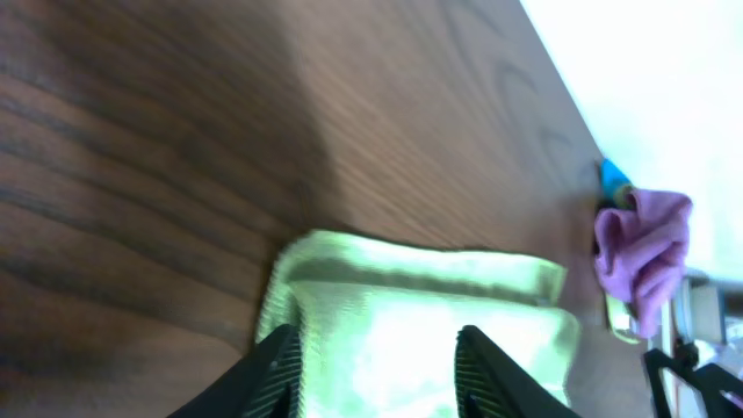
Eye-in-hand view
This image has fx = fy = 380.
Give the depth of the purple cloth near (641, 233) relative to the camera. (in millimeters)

Approx. 485mm

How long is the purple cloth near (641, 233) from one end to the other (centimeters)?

Approx. 17.3cm

